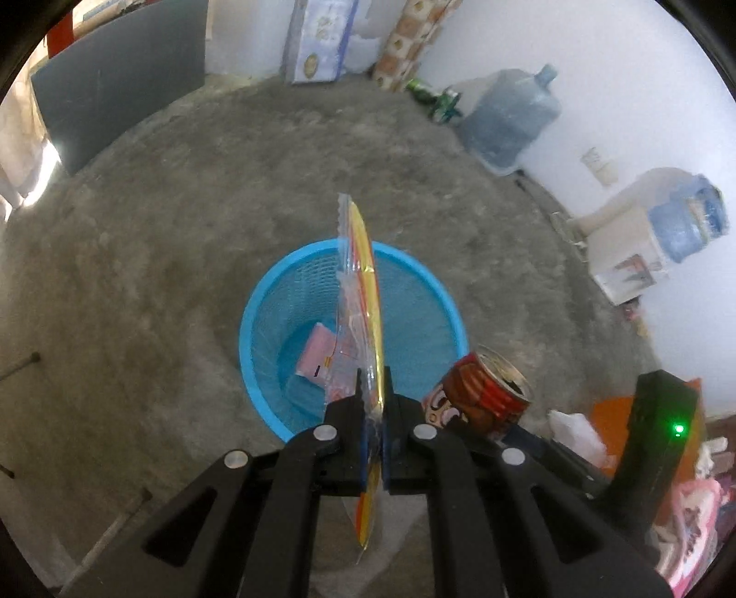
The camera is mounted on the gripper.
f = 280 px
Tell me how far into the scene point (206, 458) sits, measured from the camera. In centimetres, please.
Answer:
Depth: 36.8 centimetres.
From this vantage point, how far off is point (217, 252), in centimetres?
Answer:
Looks like 48.5 centimetres.
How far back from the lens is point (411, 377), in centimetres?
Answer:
Estimated at 35.3 centimetres.
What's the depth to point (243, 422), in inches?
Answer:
16.2 inches or so.
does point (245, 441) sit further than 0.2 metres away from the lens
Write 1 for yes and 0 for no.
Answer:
1
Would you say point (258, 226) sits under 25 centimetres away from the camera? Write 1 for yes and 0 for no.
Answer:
0
